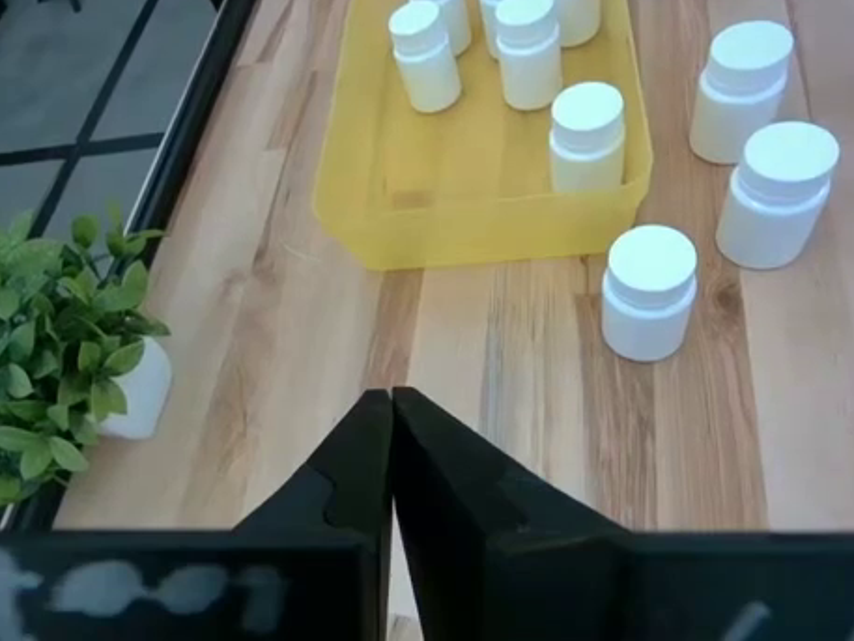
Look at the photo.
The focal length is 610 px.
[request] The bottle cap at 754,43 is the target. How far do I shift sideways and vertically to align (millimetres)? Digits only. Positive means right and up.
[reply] 199, 79
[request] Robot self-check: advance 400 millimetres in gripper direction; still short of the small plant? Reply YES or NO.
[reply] NO
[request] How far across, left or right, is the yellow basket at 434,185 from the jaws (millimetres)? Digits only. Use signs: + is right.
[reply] 54
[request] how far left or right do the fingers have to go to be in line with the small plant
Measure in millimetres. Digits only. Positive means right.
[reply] -170
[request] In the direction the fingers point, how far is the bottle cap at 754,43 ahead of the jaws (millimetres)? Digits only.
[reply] 237
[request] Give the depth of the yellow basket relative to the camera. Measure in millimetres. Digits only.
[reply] 424
